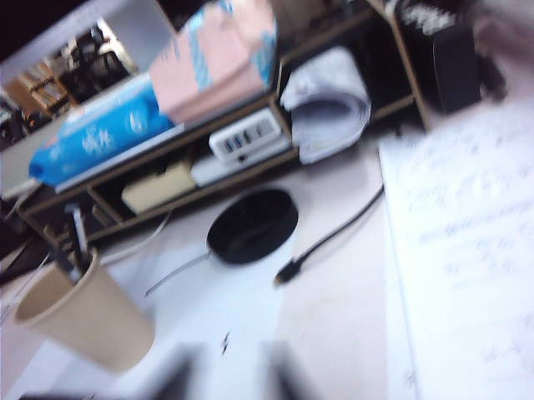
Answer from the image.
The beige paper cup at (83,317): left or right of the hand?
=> left
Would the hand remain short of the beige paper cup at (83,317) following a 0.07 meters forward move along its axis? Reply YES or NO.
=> YES
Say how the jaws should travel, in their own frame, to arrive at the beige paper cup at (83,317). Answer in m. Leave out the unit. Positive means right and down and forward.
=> [-0.136, 0.146, 0.134]
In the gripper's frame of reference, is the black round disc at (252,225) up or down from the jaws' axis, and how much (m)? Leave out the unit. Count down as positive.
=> 0.155
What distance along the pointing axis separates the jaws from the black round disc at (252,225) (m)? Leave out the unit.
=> 0.269
